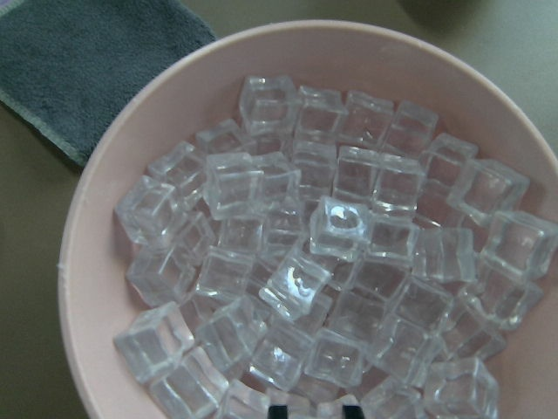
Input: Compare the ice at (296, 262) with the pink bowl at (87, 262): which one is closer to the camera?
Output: the pink bowl
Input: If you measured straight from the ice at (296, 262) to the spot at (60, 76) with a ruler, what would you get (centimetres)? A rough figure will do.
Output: 19 cm
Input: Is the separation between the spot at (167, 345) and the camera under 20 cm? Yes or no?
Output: yes
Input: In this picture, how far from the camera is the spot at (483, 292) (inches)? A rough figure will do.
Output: 7 in
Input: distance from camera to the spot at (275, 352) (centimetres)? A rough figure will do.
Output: 19 cm
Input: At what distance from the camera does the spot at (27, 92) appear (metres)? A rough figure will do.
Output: 0.25 m
